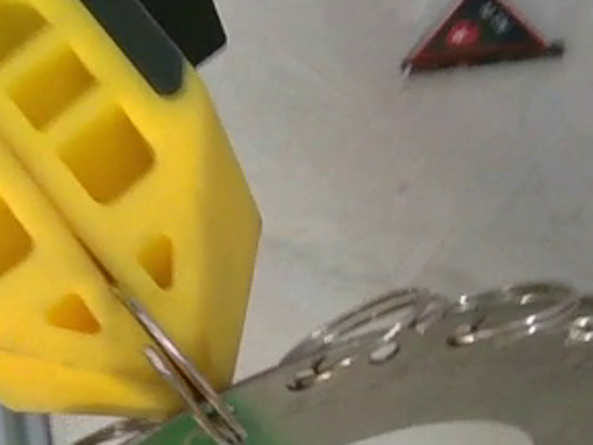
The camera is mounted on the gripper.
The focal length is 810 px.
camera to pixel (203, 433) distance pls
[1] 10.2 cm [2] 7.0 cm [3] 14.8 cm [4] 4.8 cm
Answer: [1] 10.2 cm
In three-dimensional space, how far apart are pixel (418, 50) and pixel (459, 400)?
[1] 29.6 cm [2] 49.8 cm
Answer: [1] 29.6 cm
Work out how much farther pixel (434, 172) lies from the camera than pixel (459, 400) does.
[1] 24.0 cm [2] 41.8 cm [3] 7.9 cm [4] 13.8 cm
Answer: [1] 24.0 cm
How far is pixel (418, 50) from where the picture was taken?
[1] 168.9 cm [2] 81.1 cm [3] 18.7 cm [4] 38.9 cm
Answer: [4] 38.9 cm
